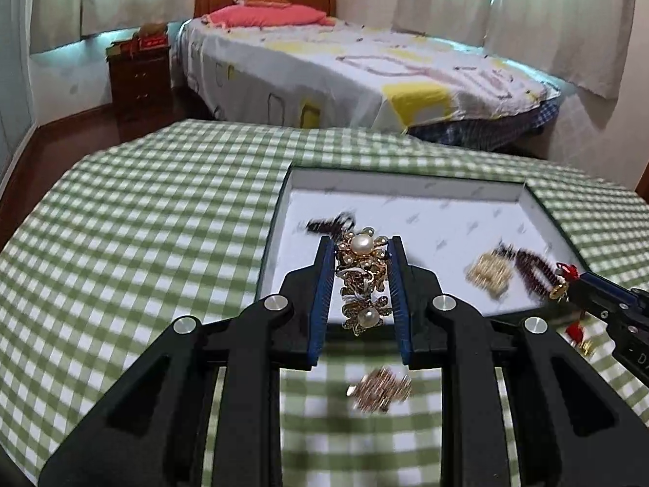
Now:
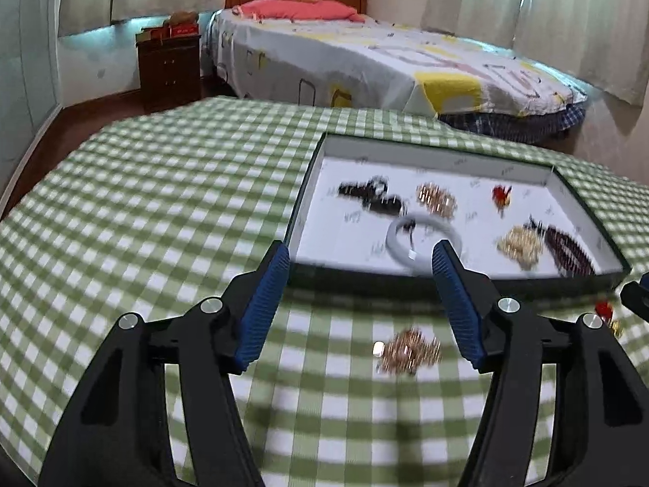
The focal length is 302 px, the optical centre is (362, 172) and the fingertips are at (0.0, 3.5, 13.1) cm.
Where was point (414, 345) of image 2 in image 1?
[385, 384]
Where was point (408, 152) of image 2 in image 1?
[377, 180]
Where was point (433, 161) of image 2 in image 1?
[402, 187]
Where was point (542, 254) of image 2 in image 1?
[512, 280]
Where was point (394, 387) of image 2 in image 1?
[369, 423]
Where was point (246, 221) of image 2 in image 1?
[220, 266]
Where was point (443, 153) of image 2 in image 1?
[413, 179]
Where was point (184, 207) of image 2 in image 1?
[168, 236]
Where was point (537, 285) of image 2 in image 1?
[510, 315]
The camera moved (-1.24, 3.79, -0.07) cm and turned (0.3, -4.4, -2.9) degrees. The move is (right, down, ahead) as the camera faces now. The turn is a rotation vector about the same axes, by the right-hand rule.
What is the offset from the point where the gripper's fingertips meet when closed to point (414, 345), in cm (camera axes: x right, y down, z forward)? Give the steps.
Match in image 1: (385, 384)
Lens distortion: too large to triangulate
Depth ≈ 17.3 cm
Right of the camera ≈ 3.4 cm
Down from the camera ≈ 11.4 cm
Offset = (right, down, depth) - fingertips = (3.4, 11.4, 17.3) - (0.0, 3.5, 13.1) = (3.4, 7.9, 4.2) cm
Between the fingers? no
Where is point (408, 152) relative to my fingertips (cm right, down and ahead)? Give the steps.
Match in image 1: (377, 180)
Lens distortion: small
Corrected for the turn = (377, 180) rotated by (-0.3, 4.4, 2.9) degrees = (400, 183)
Disparity in y = 183 - 152 = 31 px
Pixels from centre = 183 - 172 = 11 px
Depth = (focal length × move down - pixels from centre × move ahead) / disparity = (302 × 3.79 - 11 × (-0.07)) / 31 = (1144.58 - (-0.77)) / 31 = 1145.35 / 31 = 36.9 cm
Right of the camera = (x - centre x) × depth / focal length = (408 - 362) × 36.9 / 302 = 5.6 cm
Down from the camera = (y - centre y) × depth / focal length = (152 - 172) × 36.9 / 302 = -2.4 cm
Offset = (right, down, depth) - fingertips = (5.6, -2.4, 36.9) - (0.0, 3.5, 13.1) = (5.6, -5.9, 23.8) cm
Between the fingers? no
